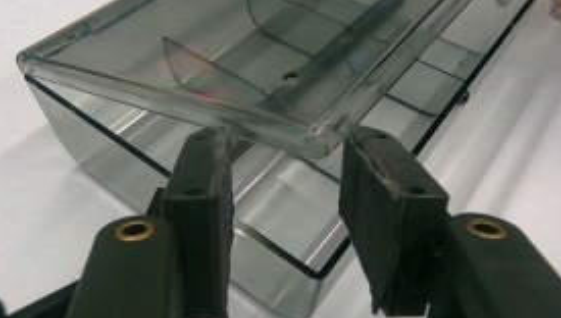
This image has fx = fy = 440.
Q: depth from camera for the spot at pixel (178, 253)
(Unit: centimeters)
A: About 7.5 cm.
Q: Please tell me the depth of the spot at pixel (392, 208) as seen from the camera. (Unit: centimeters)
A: About 8.1 cm.
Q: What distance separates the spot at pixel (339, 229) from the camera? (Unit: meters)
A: About 0.169 m.
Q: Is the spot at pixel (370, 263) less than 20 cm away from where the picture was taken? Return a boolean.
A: True
